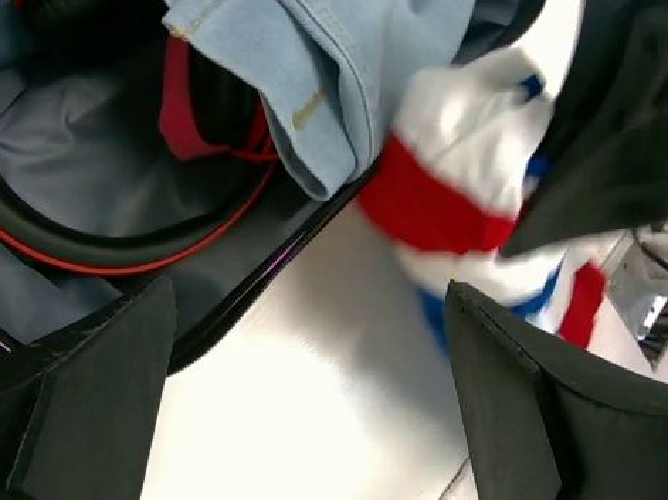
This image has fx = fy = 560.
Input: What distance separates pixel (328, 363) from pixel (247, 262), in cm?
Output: 14.9
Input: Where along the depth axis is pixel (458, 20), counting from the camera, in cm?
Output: 37.3
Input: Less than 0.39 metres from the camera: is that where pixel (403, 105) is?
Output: Yes
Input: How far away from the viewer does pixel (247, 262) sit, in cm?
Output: 28.9
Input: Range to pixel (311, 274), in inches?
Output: 16.1
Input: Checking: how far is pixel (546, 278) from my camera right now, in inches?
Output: 11.4
